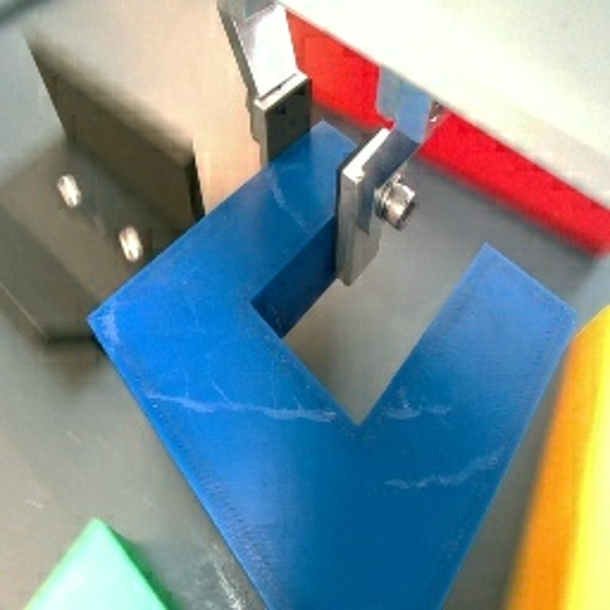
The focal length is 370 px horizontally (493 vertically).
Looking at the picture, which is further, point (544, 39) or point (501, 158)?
point (501, 158)

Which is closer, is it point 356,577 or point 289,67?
point 356,577

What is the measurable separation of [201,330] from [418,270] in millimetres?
137

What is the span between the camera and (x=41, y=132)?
9.67 inches

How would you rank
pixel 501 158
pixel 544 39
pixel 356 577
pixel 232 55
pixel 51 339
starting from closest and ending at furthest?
pixel 544 39, pixel 356 577, pixel 51 339, pixel 501 158, pixel 232 55

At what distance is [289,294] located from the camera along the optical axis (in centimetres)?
12.1

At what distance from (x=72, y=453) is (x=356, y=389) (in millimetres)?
124

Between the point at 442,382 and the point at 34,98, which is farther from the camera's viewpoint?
the point at 34,98

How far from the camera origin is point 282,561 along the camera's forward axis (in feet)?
0.256

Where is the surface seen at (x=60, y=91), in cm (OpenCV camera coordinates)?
(-13.3, -8.9, 20.6)

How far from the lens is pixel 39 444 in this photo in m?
0.156

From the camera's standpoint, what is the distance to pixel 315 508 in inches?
3.24

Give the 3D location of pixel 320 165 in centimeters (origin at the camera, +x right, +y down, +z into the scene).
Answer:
(0.8, -3.7, 13.3)

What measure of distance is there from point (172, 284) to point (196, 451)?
0.130 feet

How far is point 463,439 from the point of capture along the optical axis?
0.290 ft

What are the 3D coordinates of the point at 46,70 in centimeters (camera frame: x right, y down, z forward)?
(-13.9, -9.7, 20.3)

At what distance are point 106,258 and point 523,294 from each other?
0.610 ft

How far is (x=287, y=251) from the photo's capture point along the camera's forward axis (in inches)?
4.52

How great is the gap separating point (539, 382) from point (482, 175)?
6.01 inches

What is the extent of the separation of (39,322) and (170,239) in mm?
73

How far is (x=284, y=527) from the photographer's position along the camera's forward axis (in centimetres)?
8.1

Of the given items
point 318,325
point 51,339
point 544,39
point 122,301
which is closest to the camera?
point 544,39

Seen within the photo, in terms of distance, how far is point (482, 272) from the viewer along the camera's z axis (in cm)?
10.9
